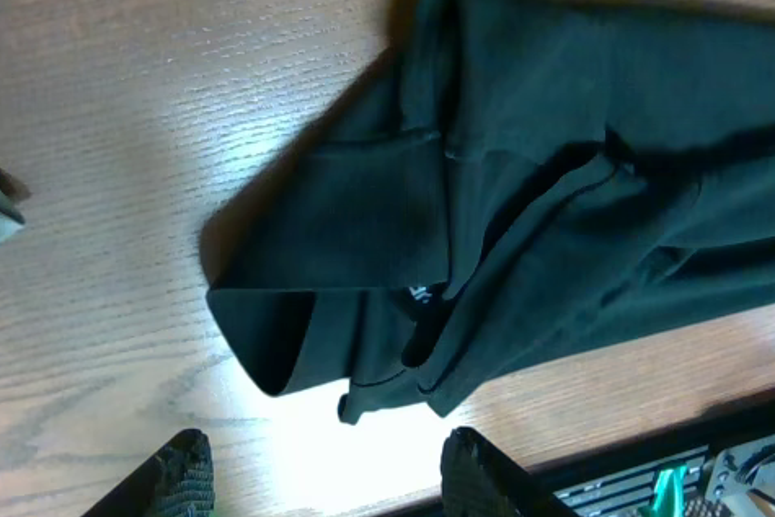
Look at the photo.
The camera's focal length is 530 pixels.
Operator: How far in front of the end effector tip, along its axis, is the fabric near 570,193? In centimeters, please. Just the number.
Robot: 16.7
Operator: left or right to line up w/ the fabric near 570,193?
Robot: right
